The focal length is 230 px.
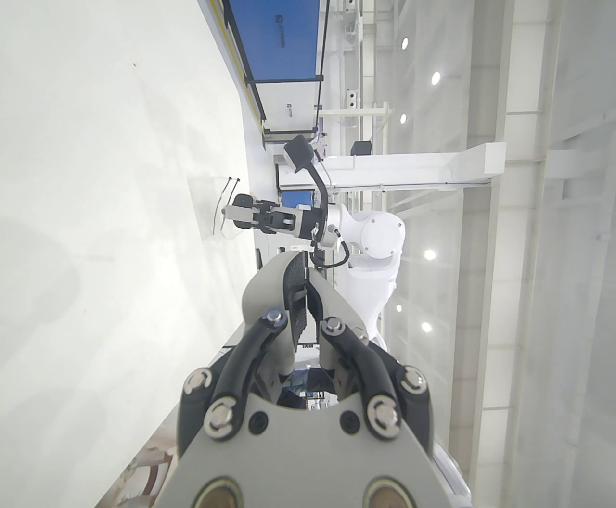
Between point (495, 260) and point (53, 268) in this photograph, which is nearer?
point (53, 268)

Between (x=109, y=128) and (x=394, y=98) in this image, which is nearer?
(x=109, y=128)

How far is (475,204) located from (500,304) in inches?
43.25

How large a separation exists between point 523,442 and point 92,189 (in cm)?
383.0

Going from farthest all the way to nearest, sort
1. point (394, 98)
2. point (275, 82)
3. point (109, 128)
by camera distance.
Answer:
point (394, 98) > point (275, 82) > point (109, 128)

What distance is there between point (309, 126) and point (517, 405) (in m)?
4.072

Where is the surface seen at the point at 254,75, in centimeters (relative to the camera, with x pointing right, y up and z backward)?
(-39.9, 162.3, -190.2)

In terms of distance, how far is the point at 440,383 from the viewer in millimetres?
3165

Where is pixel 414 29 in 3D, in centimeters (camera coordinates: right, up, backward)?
(155.0, 320.6, -288.0)

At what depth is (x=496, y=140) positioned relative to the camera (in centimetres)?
205.7

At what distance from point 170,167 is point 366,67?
4.736m

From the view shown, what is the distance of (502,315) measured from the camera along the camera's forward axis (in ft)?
7.383

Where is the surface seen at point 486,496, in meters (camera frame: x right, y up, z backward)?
(2.449, -3.067, -2.614)

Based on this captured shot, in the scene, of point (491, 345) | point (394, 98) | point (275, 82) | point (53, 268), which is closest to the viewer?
point (53, 268)

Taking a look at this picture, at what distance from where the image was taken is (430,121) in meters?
2.827

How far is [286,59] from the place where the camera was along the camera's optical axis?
1.735m

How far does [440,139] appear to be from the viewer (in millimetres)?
2708

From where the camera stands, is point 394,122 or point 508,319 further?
point 394,122

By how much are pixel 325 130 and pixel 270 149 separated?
1182 millimetres

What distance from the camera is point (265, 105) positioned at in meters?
2.359

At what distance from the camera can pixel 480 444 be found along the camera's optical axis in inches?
100.45

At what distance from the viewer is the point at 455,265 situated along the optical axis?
2.736 metres

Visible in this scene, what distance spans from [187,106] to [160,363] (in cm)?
34.5
